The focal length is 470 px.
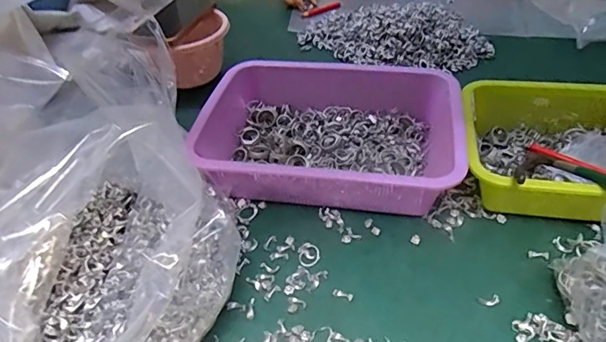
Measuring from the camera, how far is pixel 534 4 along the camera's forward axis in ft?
3.038

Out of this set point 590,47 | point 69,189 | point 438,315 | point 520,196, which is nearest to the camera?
point 69,189

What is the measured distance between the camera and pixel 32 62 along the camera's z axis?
619mm

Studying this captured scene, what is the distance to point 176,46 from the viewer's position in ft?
2.106

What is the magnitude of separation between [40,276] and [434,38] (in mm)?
637

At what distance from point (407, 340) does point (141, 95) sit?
369mm

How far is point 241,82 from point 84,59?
22.8 centimetres

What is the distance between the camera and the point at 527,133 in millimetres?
587

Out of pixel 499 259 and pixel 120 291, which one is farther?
pixel 499 259

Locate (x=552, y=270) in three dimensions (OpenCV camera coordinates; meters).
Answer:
(0.243, 0.096, 0.456)

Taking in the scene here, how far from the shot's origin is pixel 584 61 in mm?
736

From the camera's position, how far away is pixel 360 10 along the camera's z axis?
2.807ft

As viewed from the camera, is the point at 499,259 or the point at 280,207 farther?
the point at 280,207

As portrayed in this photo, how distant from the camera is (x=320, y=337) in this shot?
419 mm

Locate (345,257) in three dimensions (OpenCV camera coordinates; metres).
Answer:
(0.044, 0.090, 0.487)

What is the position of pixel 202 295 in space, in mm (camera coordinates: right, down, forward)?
(-89, 110, 418)

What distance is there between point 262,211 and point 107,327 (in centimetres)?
20.9

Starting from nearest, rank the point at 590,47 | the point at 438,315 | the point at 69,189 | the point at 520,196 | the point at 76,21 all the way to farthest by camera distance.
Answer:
the point at 69,189, the point at 438,315, the point at 520,196, the point at 76,21, the point at 590,47

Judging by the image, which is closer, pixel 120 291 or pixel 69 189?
pixel 69 189

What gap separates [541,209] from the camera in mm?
503

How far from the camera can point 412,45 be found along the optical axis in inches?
29.61

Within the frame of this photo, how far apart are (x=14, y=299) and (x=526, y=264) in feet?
1.542

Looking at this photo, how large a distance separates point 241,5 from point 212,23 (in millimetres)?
259
